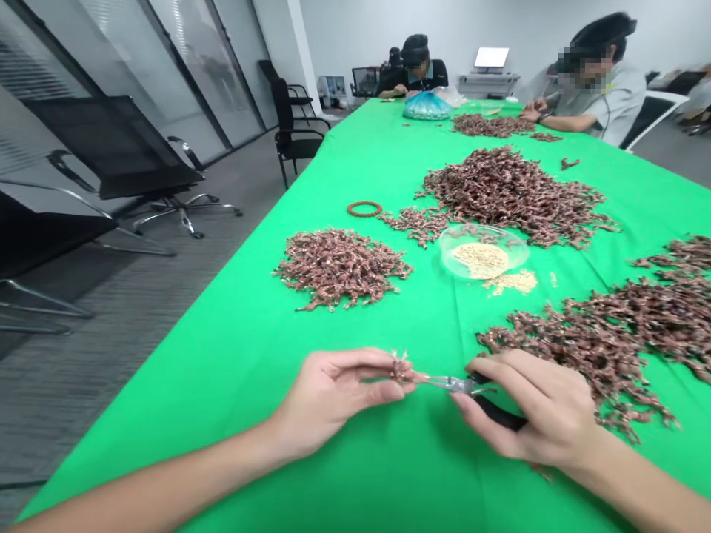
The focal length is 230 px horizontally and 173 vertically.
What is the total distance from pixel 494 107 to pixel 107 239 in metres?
2.672

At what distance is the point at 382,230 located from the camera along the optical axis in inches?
19.36

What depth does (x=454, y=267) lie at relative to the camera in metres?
0.395

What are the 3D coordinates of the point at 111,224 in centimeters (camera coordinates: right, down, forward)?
(-118.5, -27.9, 133.9)

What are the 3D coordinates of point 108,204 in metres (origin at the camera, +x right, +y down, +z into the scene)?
(-1.320, -0.451, 1.473)

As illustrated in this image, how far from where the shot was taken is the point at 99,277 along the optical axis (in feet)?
5.455

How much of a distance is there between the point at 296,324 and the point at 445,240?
333 millimetres

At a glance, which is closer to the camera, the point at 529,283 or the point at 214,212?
the point at 529,283

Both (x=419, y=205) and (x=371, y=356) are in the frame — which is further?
(x=419, y=205)

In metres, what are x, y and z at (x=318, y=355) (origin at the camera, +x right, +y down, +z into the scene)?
(-0.032, 0.109, 0.223)

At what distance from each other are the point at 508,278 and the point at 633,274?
0.229 metres

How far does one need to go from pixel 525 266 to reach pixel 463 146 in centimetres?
85.3

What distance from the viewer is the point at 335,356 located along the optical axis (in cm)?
21.9

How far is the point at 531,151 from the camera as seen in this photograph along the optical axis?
0.840m

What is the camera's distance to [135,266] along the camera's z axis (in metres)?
1.673

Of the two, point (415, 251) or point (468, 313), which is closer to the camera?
point (468, 313)

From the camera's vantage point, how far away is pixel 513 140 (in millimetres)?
929

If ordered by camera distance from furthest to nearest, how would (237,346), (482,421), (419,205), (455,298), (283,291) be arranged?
(419,205)
(283,291)
(455,298)
(237,346)
(482,421)

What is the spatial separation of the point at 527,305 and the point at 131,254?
2.191m

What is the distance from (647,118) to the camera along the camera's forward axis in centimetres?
98.9

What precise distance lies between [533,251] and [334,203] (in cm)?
47.3

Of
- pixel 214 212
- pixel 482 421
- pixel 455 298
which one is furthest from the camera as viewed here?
pixel 214 212

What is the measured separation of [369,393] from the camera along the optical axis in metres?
0.187
